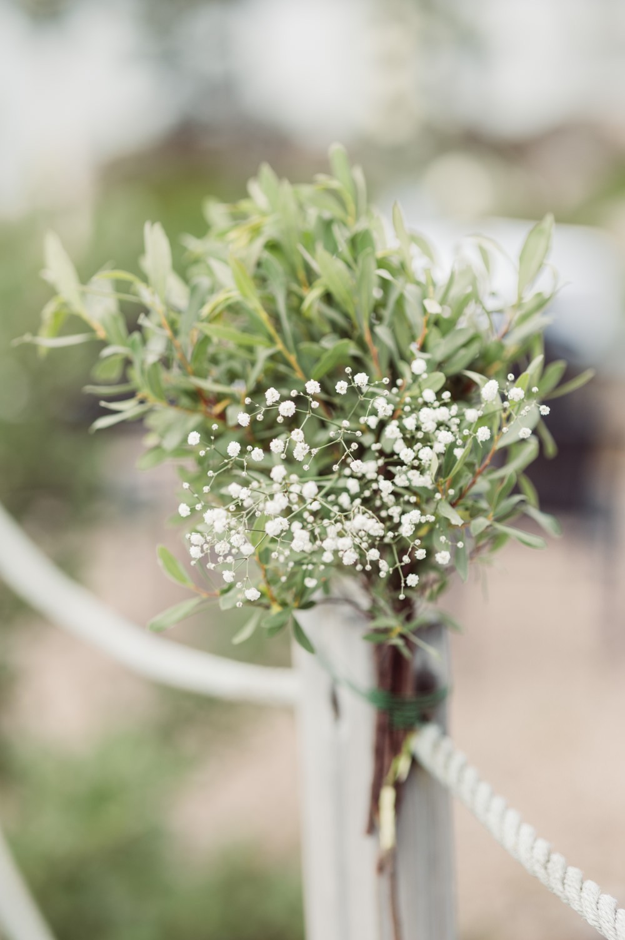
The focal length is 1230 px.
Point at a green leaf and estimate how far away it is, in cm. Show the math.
Pixel: (55, 340)
Opposite edges: (11, 342), (97, 338)
Apparent size = √((97 − 11)² + (342 − 338)²) = 86 px
Real size ≈ 5.1 cm
Distance = focal length × real size ÷ apparent size = 1230 × 5.1 ÷ 86 = 72.9 cm
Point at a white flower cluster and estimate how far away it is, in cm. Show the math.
Pixel: (356, 486)
Opposite edges: (190, 542), (545, 407)
Apparent size = √((545 − 190)² + (542 − 407)²) = 380 px
Real size ≈ 19.6 cm
Distance = focal length × real size ÷ apparent size = 1230 × 19.6 ÷ 380 = 63.4 cm
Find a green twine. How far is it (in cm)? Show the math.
Pixel: (403, 706)
Opposite edges: (350, 687), (444, 700)
Apparent size = √((444 − 350)² + (700 − 687)²) = 95 px
Real size ≈ 5.8 cm
Distance = focal length × real size ÷ apparent size = 1230 × 5.8 ÷ 95 = 75.1 cm
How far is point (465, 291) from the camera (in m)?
0.679
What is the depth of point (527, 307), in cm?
69.6
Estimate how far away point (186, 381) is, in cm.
70.3
